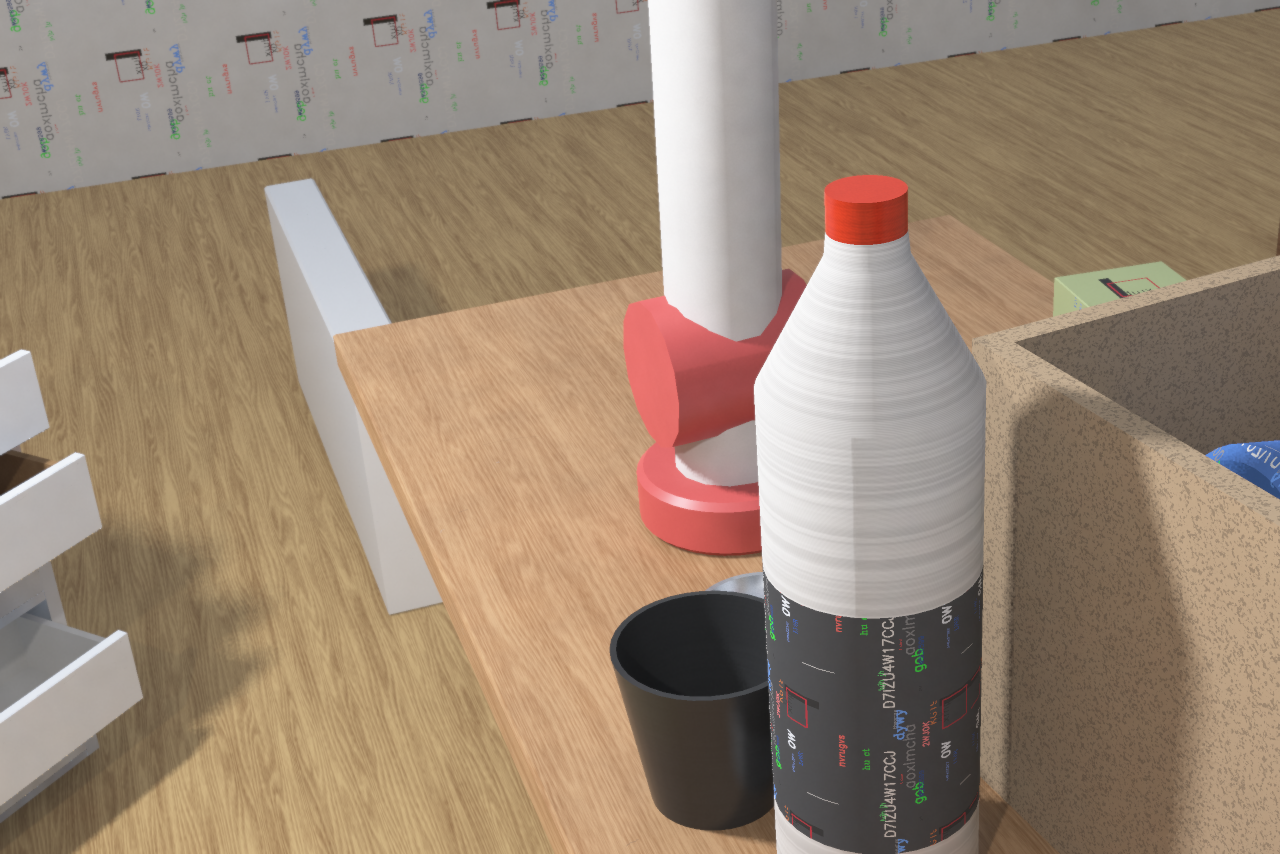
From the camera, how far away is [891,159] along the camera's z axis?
3446 millimetres

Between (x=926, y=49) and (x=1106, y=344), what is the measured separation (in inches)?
134.48

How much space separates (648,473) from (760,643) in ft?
0.756

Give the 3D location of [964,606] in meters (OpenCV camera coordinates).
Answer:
(0.126, 0.070, 0.682)

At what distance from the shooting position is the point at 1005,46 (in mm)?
4076

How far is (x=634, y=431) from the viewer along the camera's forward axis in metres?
1.163

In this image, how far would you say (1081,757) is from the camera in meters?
0.734

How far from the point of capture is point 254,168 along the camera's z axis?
3.696 meters

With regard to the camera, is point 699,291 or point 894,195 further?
point 699,291

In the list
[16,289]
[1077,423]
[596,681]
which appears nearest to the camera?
[1077,423]

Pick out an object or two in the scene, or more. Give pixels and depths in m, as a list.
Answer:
- cup [705,735]: 0.765 m

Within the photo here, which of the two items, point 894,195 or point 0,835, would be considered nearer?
point 894,195

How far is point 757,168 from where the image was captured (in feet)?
3.048

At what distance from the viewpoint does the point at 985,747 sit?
2.656 feet

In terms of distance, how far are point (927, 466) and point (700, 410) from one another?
0.340 metres

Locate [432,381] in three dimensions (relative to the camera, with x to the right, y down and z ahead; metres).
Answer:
(-0.148, -0.032, 1.256)

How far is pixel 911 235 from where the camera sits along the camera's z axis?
1.440 m

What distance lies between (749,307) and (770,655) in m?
0.295
